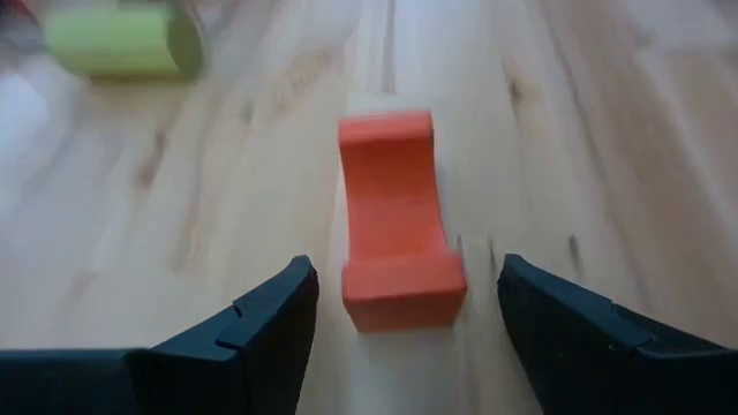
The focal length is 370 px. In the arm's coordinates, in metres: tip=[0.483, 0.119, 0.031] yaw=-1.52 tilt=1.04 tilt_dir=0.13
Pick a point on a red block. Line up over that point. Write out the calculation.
Red block: at (398, 218)
Where the gripper would land: (407, 276)
Offset right in the picture ≈ -0.001 m
Offset up in the picture ≈ 0.014 m
Picture right, in the arm's axes = (cos(yaw), sin(yaw)) = (cos(-1.52), sin(-1.52)) = (0.051, -0.999)
Picture up, in the arm's axes = (-sin(yaw), cos(yaw)) = (0.999, 0.051)
Move = offset right · picture right + offset up · picture up = -0.001 · (0.051, -0.999) + 0.014 · (0.999, 0.051) = (0.014, 0.002) m
New position = tip + move = (0.483, 0.119) + (0.014, 0.002) = (0.497, 0.121) m
Length of the move = √(0.014² + 0.002²) = 0.014 m
Lined up before the move (within 0.02 m)? 0.014 < 0.02, so yes
